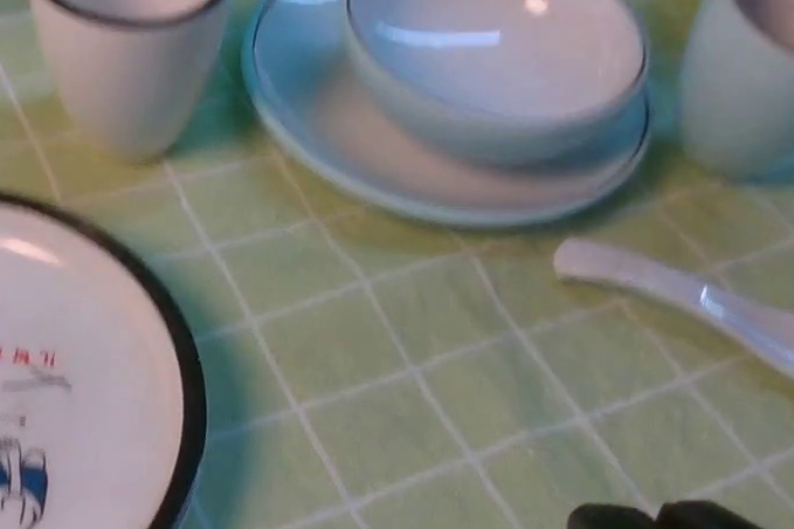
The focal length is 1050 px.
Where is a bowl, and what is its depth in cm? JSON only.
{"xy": [492, 36], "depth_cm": 48.7}
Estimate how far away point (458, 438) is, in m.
0.37
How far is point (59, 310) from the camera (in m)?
0.38
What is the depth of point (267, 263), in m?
0.41
